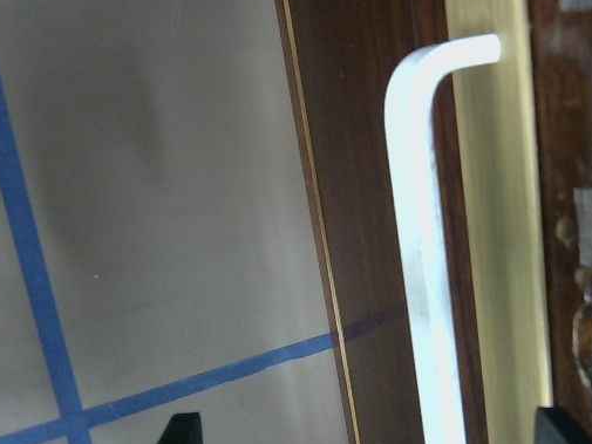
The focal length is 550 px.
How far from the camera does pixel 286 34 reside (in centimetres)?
29.0

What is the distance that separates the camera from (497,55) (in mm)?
149

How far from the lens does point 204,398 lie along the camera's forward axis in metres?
0.316

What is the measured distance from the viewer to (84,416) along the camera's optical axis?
29.0cm

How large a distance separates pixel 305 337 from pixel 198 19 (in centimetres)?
19.0

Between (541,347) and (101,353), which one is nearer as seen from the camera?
(541,347)

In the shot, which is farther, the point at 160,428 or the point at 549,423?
the point at 160,428

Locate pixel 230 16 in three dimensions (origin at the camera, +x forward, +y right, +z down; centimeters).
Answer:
(28.5, -3.4, -10.5)

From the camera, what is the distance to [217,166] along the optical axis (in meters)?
0.296

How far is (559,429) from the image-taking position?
11.9 centimetres

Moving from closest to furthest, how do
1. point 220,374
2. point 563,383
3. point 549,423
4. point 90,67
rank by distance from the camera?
1. point 549,423
2. point 563,383
3. point 90,67
4. point 220,374

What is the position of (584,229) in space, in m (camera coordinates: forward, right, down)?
(0.136, 0.074, 0.002)

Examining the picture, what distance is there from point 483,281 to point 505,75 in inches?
2.60

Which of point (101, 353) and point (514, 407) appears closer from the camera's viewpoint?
point (514, 407)

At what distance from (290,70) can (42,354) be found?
0.192m

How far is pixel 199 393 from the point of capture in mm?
314

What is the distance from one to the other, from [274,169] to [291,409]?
149 millimetres

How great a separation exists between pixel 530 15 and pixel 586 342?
0.089 meters

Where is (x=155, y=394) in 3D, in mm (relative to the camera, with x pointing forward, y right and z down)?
(303, -76, 94)

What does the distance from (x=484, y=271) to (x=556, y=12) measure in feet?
0.262

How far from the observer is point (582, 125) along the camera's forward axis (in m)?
0.131

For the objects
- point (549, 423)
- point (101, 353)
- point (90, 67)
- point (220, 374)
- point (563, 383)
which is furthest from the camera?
point (220, 374)

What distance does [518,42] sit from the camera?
141mm
